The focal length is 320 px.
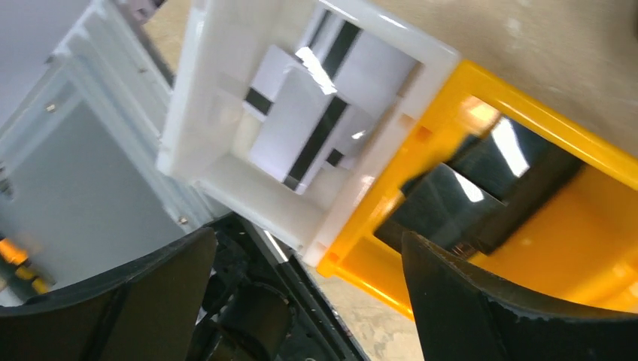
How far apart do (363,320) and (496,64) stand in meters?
0.25

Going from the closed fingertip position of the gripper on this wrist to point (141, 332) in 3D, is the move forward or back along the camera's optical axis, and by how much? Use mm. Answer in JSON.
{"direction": "back", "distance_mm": 61}

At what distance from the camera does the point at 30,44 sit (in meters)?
0.25

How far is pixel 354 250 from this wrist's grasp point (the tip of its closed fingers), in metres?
0.11

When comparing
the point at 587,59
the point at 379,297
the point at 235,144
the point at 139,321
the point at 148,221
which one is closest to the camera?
the point at 139,321

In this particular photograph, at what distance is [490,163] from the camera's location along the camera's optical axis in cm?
21.2

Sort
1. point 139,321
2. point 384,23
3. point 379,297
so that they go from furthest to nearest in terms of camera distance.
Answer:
1. point 379,297
2. point 384,23
3. point 139,321

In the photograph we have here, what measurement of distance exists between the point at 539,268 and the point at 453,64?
0.14m

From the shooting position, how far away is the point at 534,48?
0.18 m

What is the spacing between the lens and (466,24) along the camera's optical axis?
0.19 m

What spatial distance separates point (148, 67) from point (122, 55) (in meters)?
0.02

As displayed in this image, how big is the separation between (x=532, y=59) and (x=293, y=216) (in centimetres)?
18.8

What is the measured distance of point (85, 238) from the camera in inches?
15.16

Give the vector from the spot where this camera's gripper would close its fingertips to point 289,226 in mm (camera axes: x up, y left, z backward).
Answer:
(-8, 18, -96)

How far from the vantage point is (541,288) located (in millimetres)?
178

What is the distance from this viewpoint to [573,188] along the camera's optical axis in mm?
199

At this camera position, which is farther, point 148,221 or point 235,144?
point 148,221

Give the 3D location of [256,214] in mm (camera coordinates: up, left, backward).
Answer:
(-24, 51, -243)

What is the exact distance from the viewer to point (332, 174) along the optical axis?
0.25 meters

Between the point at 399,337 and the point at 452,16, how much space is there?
27.7cm

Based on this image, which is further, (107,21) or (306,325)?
(306,325)

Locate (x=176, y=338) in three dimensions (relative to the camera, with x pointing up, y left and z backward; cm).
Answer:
(-5.3, 5.0, -10.9)

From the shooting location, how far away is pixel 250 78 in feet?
0.78

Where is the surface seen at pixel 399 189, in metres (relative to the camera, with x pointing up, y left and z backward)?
(-0.005, -0.056, -0.240)

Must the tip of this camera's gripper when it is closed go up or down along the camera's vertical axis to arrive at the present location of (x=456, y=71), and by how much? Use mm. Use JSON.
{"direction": "up", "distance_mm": 70}

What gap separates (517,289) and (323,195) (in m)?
0.19
